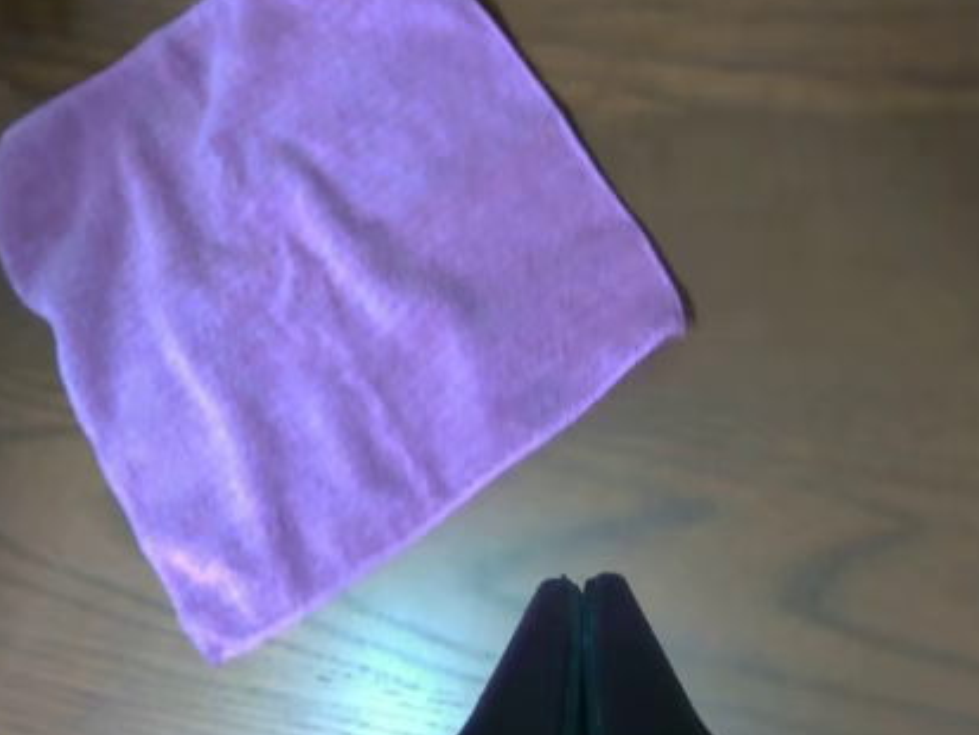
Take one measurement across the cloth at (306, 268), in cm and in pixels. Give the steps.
True size ≈ 29.2 cm
Edge pixels: (81, 424), (551, 100)
Size in pixels = √((551 - 81)² + (424 - 100)²) = 571 px
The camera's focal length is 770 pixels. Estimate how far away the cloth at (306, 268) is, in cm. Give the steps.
Distance from the camera = focal length · true size / size in pixels = 770 · 29.2 / 571 = 39.4 cm
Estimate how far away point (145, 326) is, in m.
0.395
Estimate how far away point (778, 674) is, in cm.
32.1
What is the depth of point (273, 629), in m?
0.363
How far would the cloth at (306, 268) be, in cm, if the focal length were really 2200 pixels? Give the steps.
Distance from the camera = focal length · true size / size in pixels = 2200 · 29.2 / 571 = 112.5 cm
